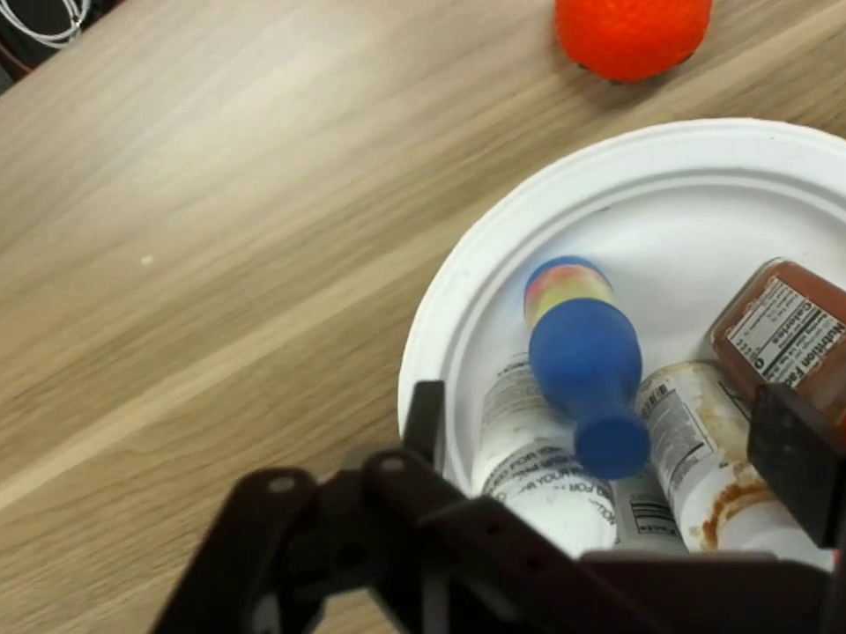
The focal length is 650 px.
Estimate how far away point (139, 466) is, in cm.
28.2
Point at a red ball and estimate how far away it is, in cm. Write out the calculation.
Pixel: (628, 38)
Endpoints: (559, 40), (701, 40)
Apparent size = 701 - 559 = 142 px
True size: about 4.2 cm
Depth = focal length * true size / apparent size = 650 * 4.2 / 142 = 19.2 cm
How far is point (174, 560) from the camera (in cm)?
29.8
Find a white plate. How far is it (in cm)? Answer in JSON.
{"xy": [691, 199], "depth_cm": 22.6}
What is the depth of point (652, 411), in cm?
23.6
